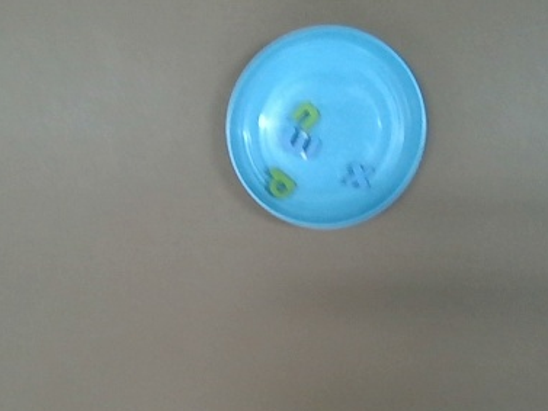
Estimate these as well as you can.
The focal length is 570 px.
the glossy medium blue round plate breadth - 0.199 metres
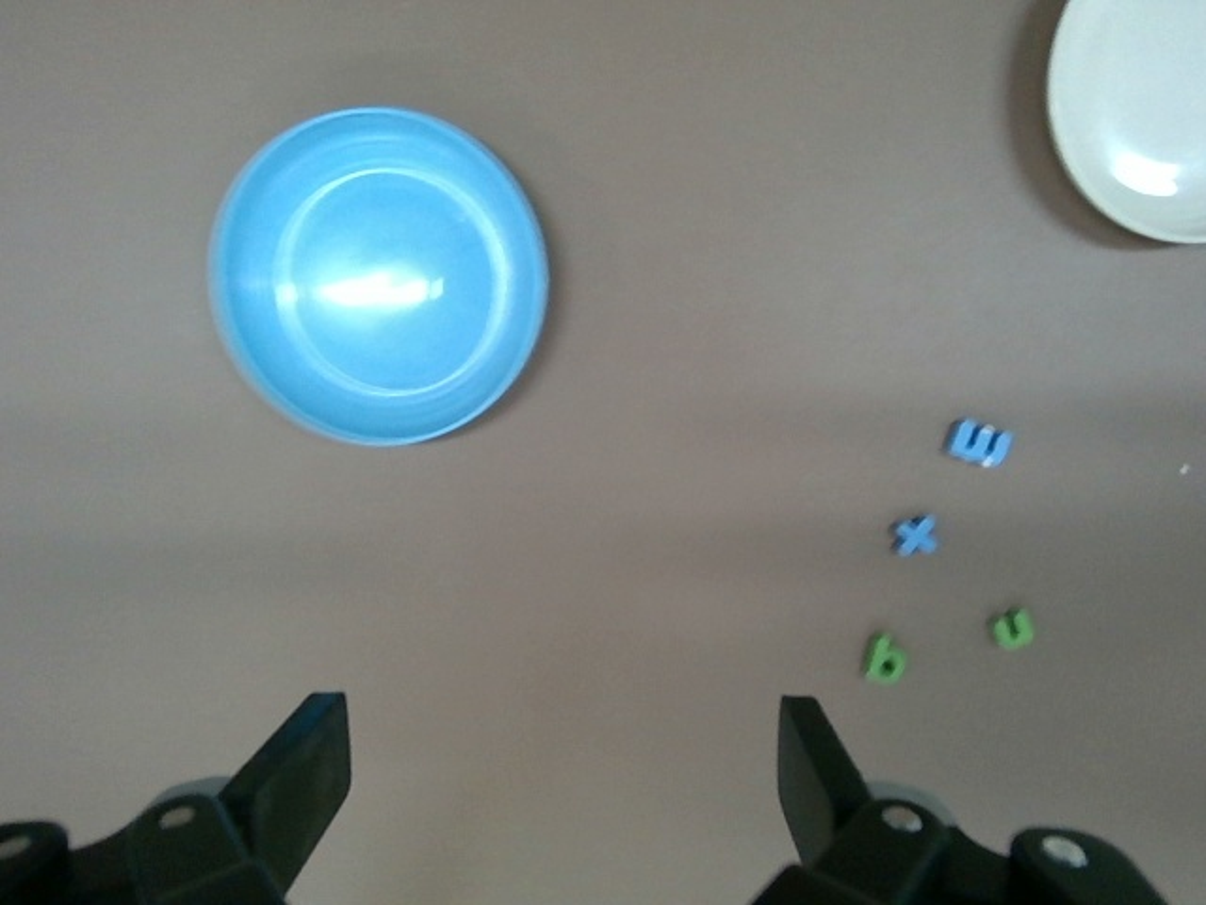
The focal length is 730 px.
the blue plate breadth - 0.201 metres
